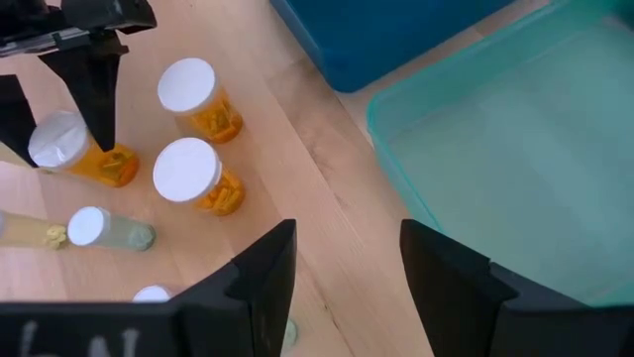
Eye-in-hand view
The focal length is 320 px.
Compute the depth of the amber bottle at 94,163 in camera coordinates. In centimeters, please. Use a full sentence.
Relative to the camera, the amber bottle at 94,163 sits at a depth of 24.3 cm.

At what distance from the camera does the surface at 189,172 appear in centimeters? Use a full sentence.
From the viewpoint of this photo, the surface at 189,172 is 20.2 cm away.

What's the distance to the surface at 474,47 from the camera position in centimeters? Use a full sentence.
In this image, the depth of the surface at 474,47 is roughly 21.0 cm.

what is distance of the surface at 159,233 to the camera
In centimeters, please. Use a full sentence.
From the viewpoint of this photo, the surface at 159,233 is 26.3 cm away.

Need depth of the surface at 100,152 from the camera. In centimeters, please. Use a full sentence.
In camera coordinates, the surface at 100,152 has a depth of 24.4 cm.

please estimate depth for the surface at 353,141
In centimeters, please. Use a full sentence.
The surface at 353,141 has a depth from the camera of 26.5 cm.

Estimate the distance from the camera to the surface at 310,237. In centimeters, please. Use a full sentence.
Looking through the camera, the surface at 310,237 is about 24.6 cm away.

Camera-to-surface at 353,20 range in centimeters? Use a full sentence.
The range from the camera to the surface at 353,20 is 30.1 cm.

